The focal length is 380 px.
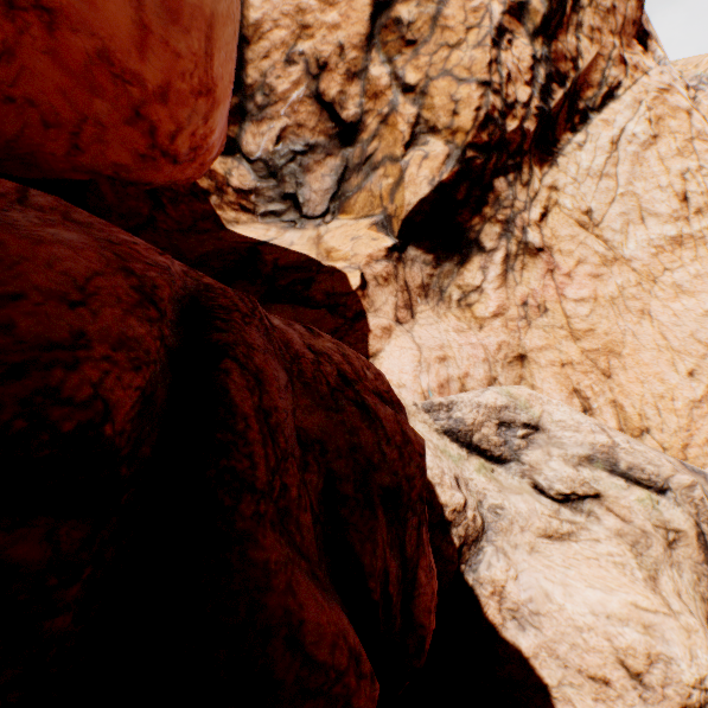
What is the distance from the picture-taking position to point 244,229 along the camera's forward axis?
13.3m

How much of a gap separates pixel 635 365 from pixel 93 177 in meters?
15.6

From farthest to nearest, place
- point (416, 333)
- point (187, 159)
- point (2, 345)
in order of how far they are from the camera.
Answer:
point (416, 333), point (187, 159), point (2, 345)

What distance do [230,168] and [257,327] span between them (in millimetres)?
12871

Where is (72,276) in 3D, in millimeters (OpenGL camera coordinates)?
(-1592, 438, -2196)

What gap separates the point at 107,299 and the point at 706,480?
10.7m

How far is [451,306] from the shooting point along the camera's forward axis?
1351 centimetres

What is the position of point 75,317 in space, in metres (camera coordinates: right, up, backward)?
(-1.44, 0.19, -2.00)

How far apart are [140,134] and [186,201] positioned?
23.5ft

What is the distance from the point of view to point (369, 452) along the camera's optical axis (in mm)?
3612

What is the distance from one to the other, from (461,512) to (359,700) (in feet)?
16.8

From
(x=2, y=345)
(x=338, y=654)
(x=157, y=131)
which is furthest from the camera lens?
(x=157, y=131)

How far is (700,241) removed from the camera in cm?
1500

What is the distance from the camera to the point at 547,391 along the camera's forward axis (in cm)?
1182

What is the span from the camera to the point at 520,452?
26.1ft

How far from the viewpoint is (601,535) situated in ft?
22.5

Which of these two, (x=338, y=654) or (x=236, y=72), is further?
(x=236, y=72)

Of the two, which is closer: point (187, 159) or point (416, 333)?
point (187, 159)

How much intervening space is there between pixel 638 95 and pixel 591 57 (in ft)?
9.47

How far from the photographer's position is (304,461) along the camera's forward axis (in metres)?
3.25

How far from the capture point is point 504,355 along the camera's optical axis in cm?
1214

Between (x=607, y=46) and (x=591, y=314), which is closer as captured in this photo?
(x=591, y=314)

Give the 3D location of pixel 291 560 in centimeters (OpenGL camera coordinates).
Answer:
(-41, -135, -250)
